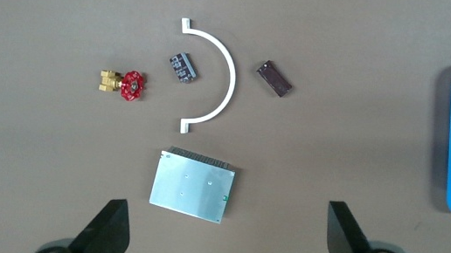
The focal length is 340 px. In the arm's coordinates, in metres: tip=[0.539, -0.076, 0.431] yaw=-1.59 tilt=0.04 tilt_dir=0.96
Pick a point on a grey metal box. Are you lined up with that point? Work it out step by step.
Grey metal box: at (192, 183)
Where the gripper would land: (253, 111)
Gap right in the image ≈ -0.105 m
Gap up in the image ≈ -0.118 m
Image right, in the arm's axes = (cos(yaw), sin(yaw)) = (cos(-1.59), sin(-1.59)) = (-0.019, -1.000)
Image up, in the arm's axes = (-sin(yaw), cos(yaw)) = (1.000, -0.019)
Move = gap right × image right + gap up × image up = -0.105 × (-0.019, -1.000) + (-0.118) × (1.000, -0.019) = (-0.116, 0.107) m
New position = tip + move = (0.539, -0.076) + (-0.116, 0.107) = (0.423, 0.031) m
Length of the move = √((-0.116)² + 0.107²) = 0.158 m
Lined up (within 0.02 m)? 0.158 ≥ 0.02, so no
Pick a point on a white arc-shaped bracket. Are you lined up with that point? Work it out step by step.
White arc-shaped bracket: at (185, 122)
Where the gripper would land: (253, 111)
Gap right in the image ≈ -0.116 m
Gap up in the image ≈ -0.014 m
Image right, in the arm's axes = (cos(yaw), sin(yaw)) = (cos(-1.59), sin(-1.59)) = (-0.019, -1.000)
Image up, in the arm's axes = (-sin(yaw), cos(yaw)) = (1.000, -0.019)
Move = gap right × image right + gap up × image up = -0.116 × (-0.019, -1.000) + (-0.014) × (1.000, -0.019) = (-0.012, 0.116) m
New position = tip + move = (0.539, -0.076) + (-0.012, 0.116) = (0.527, 0.040) m
Length of the move = √((-0.012)² + 0.116²) = 0.117 m
Lined up (within 0.02 m)? 0.117 ≥ 0.02, so no
